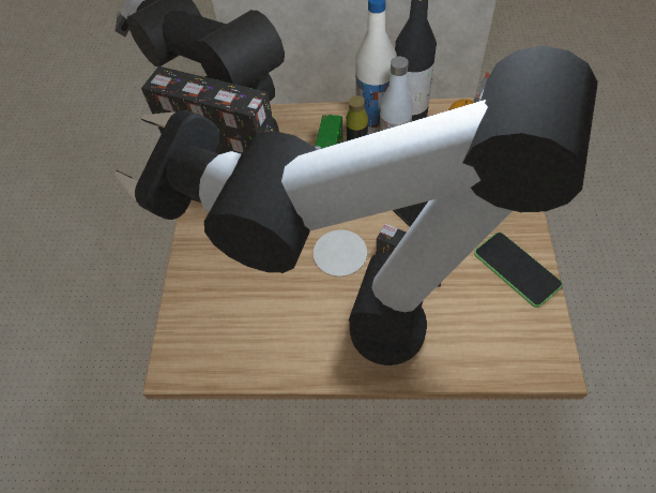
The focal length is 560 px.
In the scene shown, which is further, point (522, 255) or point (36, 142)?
point (36, 142)

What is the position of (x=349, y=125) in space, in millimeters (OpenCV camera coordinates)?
(41, -232, 1070)

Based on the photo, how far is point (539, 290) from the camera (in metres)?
0.947

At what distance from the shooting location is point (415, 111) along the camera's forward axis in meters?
1.132

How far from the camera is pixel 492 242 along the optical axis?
100.3 cm

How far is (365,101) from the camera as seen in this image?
1075 millimetres

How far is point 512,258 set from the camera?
3.226 ft

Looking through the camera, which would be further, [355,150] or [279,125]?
[279,125]

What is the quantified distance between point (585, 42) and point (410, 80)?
1914 mm

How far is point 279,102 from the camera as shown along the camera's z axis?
171.3 cm

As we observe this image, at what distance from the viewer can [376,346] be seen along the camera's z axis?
0.882 metres

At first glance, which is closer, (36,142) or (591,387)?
(591,387)

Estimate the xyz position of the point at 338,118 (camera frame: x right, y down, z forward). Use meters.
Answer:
(0.021, -0.248, 1.077)

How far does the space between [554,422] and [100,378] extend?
1.439 m

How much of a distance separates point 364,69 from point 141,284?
1323 mm

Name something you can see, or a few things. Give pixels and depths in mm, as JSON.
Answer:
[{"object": "coaster", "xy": [339, 253], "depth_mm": 1014}, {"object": "bottle", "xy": [356, 118], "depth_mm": 1050}, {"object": "phone", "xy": [518, 269], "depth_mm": 971}]

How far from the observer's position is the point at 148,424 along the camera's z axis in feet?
5.695

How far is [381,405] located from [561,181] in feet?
4.563
